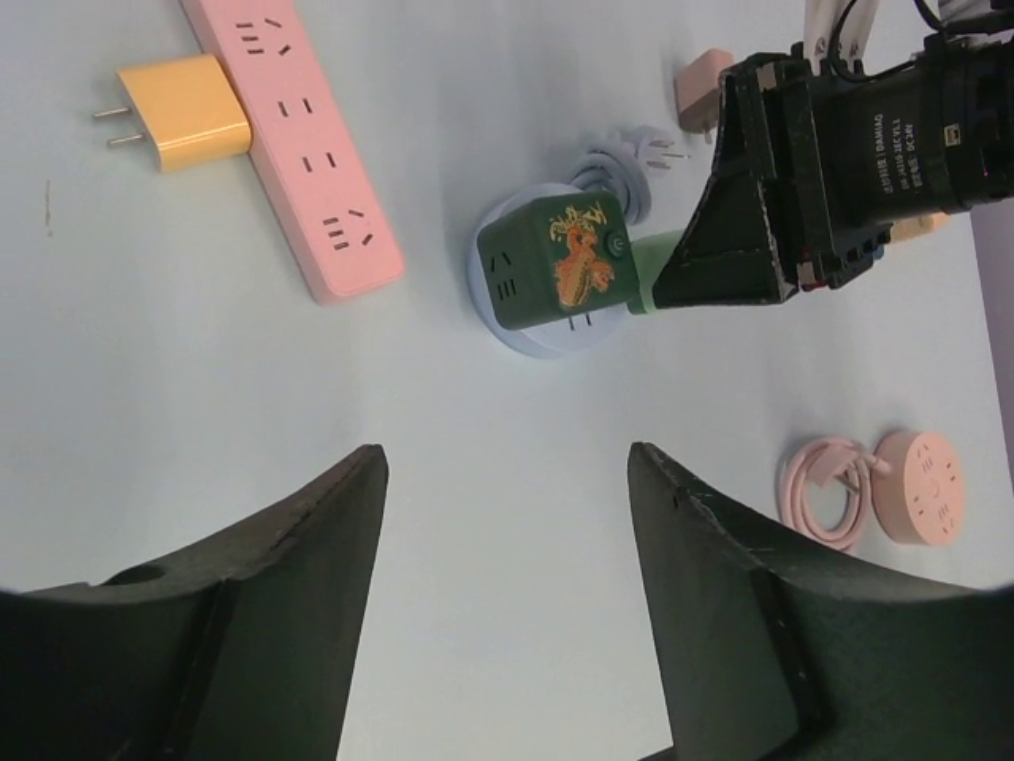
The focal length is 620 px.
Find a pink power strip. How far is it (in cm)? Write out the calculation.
Pixel: (304, 157)
Opposite edges: (252, 156), (342, 116)
Size in the image = sqrt((342 - 252)**2 + (156 - 116)**2) = 98 px
Real size ~ 4.9 cm
Depth = focal length * real size / size in the image = 620 * 4.9 / 98 = 31.0 cm
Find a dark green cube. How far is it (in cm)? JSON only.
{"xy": [558, 262], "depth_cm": 28.6}
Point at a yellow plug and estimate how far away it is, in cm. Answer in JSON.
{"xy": [184, 102], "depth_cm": 27.6}
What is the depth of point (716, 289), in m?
0.299
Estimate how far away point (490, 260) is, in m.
0.323
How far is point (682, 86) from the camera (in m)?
0.470
